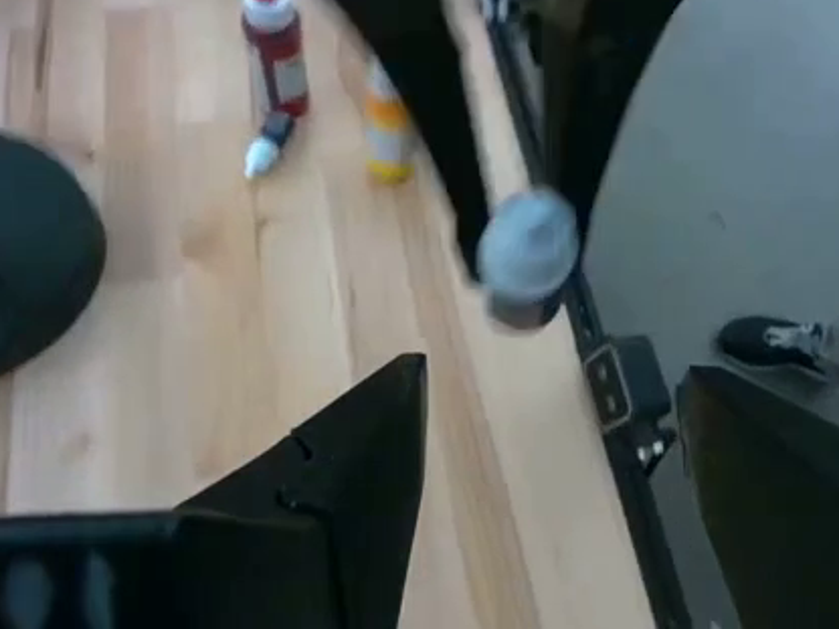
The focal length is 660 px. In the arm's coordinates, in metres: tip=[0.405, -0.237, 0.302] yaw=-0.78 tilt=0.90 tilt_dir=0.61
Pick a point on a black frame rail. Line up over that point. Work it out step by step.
Black frame rail: pixel (526, 142)
Going straight down, the gripper lands at: (407, 570)
Error right in the image ≈ 0.065 m
Error up in the image ≈ 0.287 m
Image right, in the arm's axes = (cos(yaw), sin(yaw)) = (cos(-0.78), sin(-0.78)) = (0.711, -0.703)
Image up, in the arm's axes = (-sin(yaw), cos(yaw)) = (0.703, 0.711)
Move = error right · image right + error up · image up = 0.065 · (0.711, -0.703) + 0.287 · (0.703, 0.711) = (0.248, 0.158) m
Target = tip + move = (0.405, -0.237) + (0.248, 0.158) = (0.653, -0.079) m
Distance to move = √(0.248² + 0.158²) = 0.294 m
Lined up before moving (within 0.02 m)? 0.294 ≥ 0.02, so no
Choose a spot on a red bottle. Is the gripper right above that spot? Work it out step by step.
Red bottle: pixel (271, 39)
Going straight down, the gripper lands at: (407, 570)
Error right in the image ≈ -0.108 m
Error up in the image ≈ 0.274 m
Image right, in the arm's axes = (cos(yaw), sin(yaw)) = (cos(-0.78), sin(-0.78)) = (0.711, -0.703)
Image up, in the arm's axes = (-sin(yaw), cos(yaw)) = (0.703, 0.711)
Move = error right · image right + error up · image up = -0.108 · (0.711, -0.703) + 0.274 · (0.703, 0.711) = (0.116, 0.271) m
Target = tip + move = (0.405, -0.237) + (0.116, 0.271) = (0.521, 0.034) m
Distance to move = √(0.116² + 0.271²) = 0.295 m
Lined up (within 0.02 m)? 0.295 ≥ 0.02, so no
